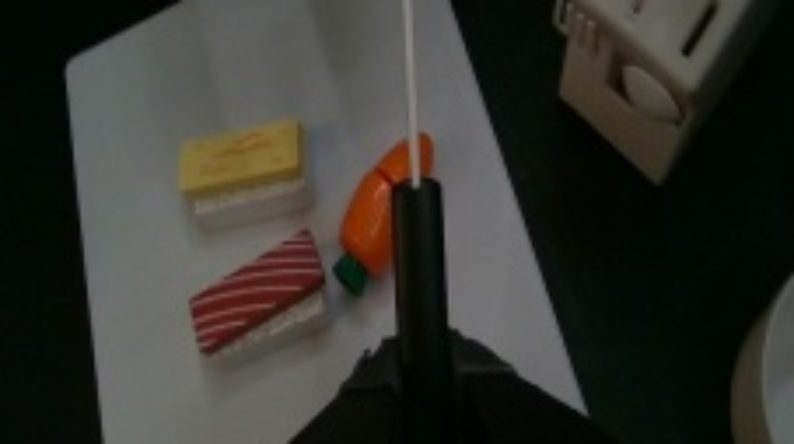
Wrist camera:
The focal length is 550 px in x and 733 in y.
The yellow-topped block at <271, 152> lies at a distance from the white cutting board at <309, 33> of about 9.8 centimetres.
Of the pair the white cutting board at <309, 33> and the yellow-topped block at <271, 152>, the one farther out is the white cutting board.
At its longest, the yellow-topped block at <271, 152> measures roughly 8.2 centimetres.
